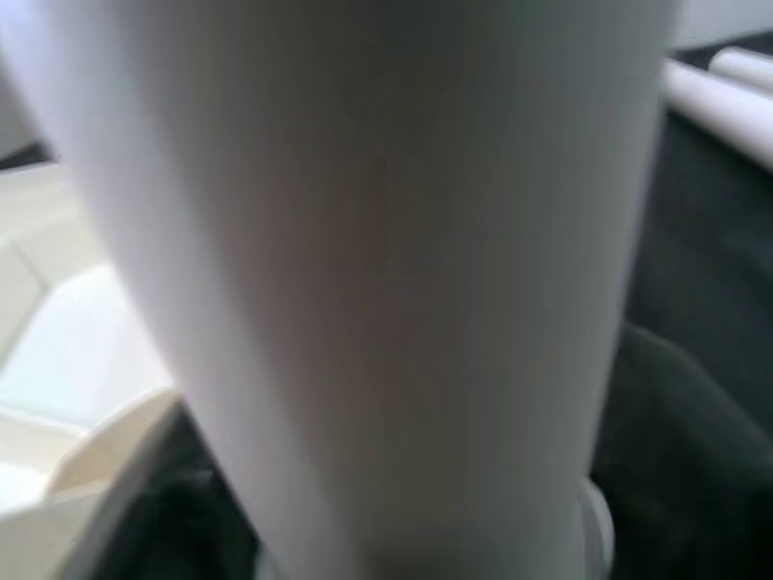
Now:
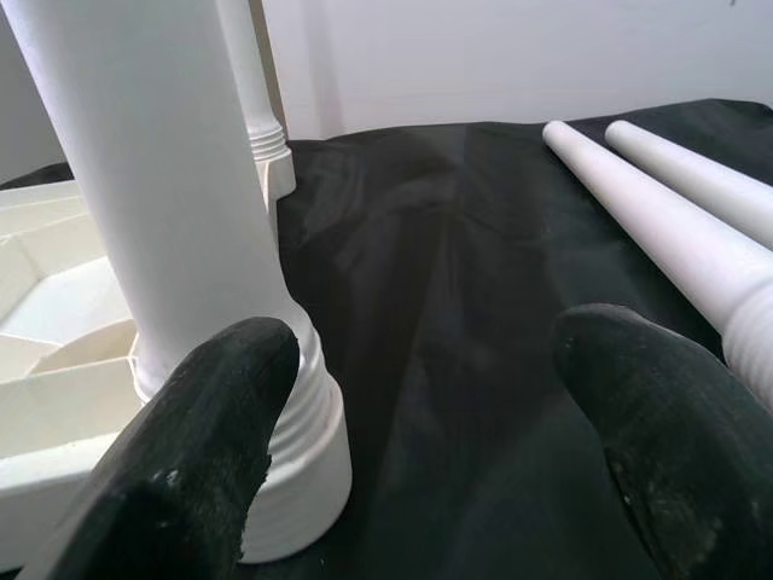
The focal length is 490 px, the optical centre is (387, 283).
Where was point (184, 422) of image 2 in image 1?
on the gripper
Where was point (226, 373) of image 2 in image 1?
on the gripper
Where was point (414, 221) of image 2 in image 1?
hidden
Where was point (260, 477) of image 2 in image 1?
on the gripper
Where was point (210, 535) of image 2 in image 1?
on the gripper
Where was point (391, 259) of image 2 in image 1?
hidden
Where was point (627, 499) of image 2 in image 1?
on the gripper
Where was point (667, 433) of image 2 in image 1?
on the gripper
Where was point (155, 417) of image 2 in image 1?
on the gripper
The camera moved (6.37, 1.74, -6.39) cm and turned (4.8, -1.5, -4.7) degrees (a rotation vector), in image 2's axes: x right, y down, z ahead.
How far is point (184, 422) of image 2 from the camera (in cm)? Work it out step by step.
In image 1: it moves with the camera, so can't triangulate
Estimated depth ≈ 6.4 cm
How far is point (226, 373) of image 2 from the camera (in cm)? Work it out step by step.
In image 1: it moves with the camera, so can't triangulate
Estimated depth ≈ 7.5 cm
